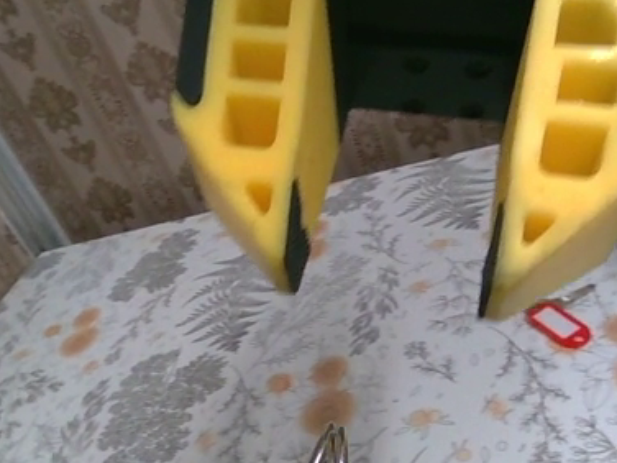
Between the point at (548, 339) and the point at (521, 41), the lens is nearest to the point at (521, 41).
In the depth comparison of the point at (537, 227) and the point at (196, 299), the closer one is the point at (537, 227).
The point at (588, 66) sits 4 in from the camera.
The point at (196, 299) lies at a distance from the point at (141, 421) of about 6 in.
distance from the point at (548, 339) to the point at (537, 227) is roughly 13 in
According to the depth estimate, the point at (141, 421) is 19 in from the camera.
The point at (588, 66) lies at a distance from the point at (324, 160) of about 2 in.
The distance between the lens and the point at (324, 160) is 6 in.
